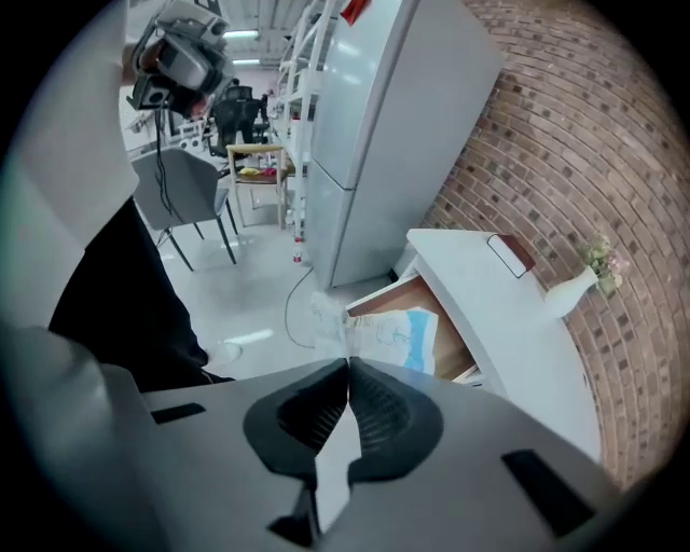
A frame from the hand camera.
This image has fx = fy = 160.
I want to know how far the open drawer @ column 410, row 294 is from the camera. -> The camera depth at the open drawer @ column 410, row 294 is 54.3 centimetres.
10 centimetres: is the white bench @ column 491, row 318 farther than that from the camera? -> yep
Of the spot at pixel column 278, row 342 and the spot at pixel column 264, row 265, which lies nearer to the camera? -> Comparing the spot at pixel column 278, row 342 and the spot at pixel column 264, row 265, the smaller distance from the camera belongs to the spot at pixel column 278, row 342.
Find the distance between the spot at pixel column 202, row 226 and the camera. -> The spot at pixel column 202, row 226 has a depth from the camera of 121.6 centimetres.
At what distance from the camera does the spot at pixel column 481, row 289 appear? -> The spot at pixel column 481, row 289 has a depth from the camera of 31.4 centimetres.
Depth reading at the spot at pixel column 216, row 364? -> From where the picture was taken, the spot at pixel column 216, row 364 is about 69.1 centimetres away.
